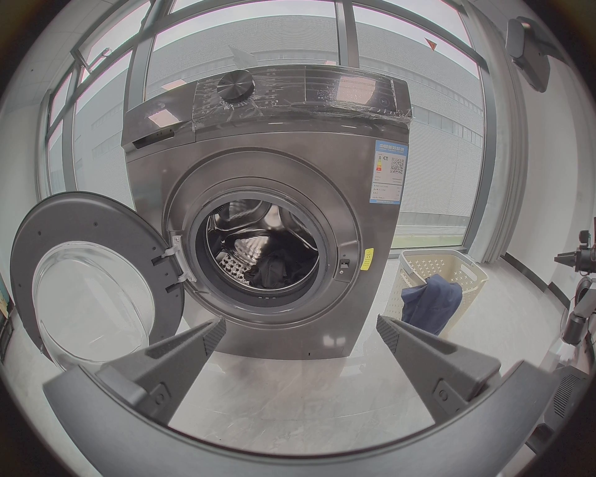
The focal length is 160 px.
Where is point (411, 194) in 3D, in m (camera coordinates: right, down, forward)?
(0.864, -0.329, 1.047)

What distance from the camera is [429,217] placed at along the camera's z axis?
114.0 centimetres

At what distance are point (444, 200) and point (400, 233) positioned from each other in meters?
0.51

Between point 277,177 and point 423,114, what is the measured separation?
4.355ft

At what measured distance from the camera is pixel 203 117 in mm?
201

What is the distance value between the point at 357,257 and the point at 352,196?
13.0 centimetres

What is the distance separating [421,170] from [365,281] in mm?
1152

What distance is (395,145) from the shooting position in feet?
0.74

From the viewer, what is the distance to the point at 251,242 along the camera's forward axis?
634 mm

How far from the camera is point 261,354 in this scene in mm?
504

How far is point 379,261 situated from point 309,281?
0.18 metres

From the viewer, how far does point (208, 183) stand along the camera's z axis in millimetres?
268

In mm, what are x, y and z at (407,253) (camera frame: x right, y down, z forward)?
(471, 69, 605)

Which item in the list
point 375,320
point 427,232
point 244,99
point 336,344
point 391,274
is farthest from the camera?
point 427,232

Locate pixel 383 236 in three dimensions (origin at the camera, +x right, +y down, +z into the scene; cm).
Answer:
(17.2, -0.2, 30.1)

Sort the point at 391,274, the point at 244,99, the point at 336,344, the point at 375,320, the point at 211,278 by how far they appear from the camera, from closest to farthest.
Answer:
the point at 244,99, the point at 211,278, the point at 336,344, the point at 375,320, the point at 391,274

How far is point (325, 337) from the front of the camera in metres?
0.45

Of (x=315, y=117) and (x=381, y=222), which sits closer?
(x=315, y=117)

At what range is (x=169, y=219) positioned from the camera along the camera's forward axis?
296mm

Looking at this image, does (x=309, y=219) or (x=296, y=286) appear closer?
(x=309, y=219)

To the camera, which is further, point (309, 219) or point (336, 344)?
point (336, 344)

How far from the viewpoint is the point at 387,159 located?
0.777ft

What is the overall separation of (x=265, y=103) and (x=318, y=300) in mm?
418
